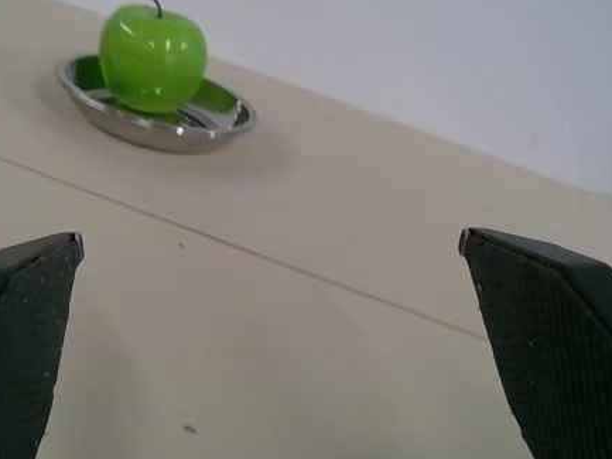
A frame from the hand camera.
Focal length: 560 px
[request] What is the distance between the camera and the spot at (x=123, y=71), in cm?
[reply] 36.4 cm
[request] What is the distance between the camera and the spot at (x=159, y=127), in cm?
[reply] 33.9 cm
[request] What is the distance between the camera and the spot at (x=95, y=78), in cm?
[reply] 38.5 cm
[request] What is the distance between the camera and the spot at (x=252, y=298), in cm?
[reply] 24.8 cm
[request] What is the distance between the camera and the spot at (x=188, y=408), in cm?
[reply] 17.8 cm
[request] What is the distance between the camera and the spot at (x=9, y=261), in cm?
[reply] 7.5 cm
